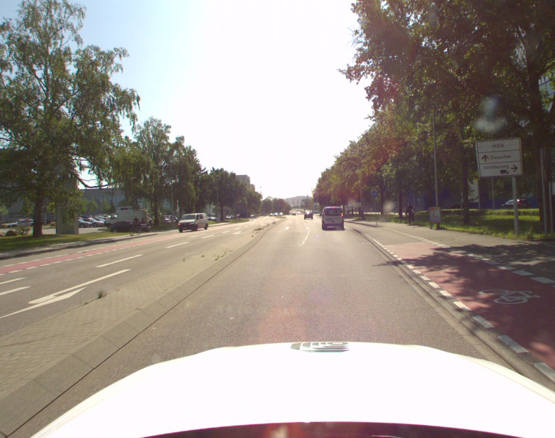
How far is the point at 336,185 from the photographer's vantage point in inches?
2830

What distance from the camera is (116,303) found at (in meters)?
5.60

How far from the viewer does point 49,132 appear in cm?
3250

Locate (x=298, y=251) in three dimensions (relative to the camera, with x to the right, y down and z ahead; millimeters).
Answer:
(863, 1184, 13162)

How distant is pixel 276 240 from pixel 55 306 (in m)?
12.5

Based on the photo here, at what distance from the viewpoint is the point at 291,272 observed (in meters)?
8.60

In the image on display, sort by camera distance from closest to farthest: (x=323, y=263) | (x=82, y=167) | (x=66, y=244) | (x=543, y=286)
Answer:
(x=543, y=286), (x=323, y=263), (x=66, y=244), (x=82, y=167)

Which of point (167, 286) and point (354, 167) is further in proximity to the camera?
point (354, 167)

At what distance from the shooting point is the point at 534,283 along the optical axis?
5.78m

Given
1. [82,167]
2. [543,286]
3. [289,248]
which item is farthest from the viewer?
[82,167]

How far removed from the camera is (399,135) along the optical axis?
119 ft

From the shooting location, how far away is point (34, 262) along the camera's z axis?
52.3 ft

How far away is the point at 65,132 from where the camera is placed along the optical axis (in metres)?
30.0

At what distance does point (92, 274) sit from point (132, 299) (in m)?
5.28

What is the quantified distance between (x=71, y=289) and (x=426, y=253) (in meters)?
9.36

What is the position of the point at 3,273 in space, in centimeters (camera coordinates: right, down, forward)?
(-905, 178, 1295)

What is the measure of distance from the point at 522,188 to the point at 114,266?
26.6 metres

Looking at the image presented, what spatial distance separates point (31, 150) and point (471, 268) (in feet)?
106

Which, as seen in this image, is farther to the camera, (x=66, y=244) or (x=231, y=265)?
(x=66, y=244)

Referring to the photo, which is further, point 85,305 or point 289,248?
point 289,248

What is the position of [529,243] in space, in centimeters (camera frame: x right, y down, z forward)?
(787, 77, 1017)

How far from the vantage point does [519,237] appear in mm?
11640

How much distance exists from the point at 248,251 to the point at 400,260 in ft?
19.3
